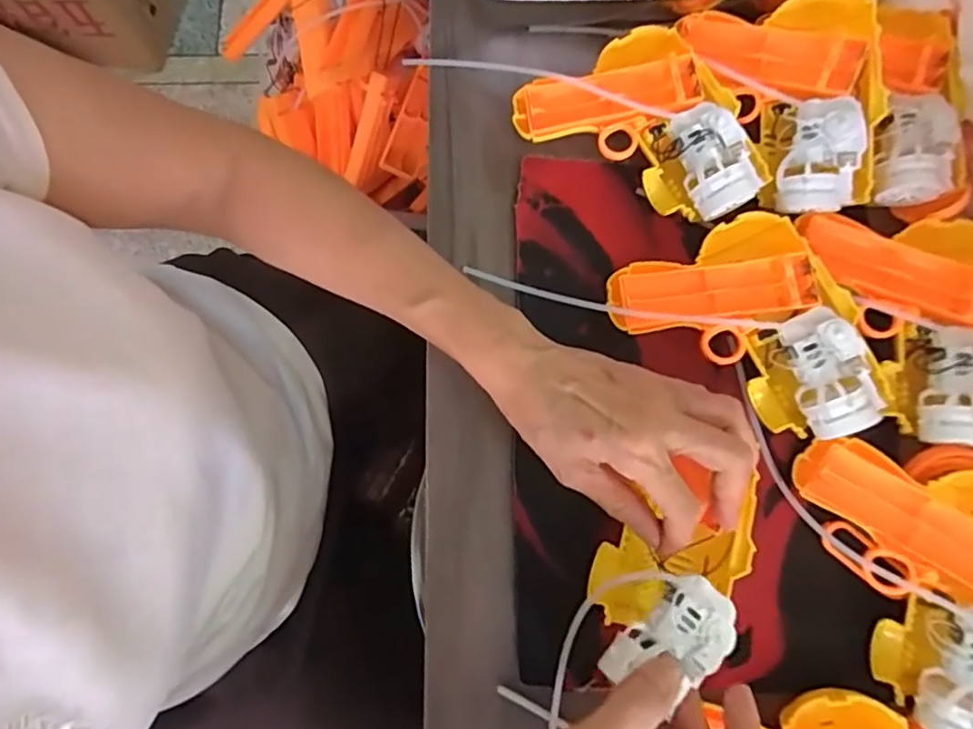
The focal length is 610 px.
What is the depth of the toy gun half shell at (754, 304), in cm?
35.7
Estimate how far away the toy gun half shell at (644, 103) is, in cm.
38.5
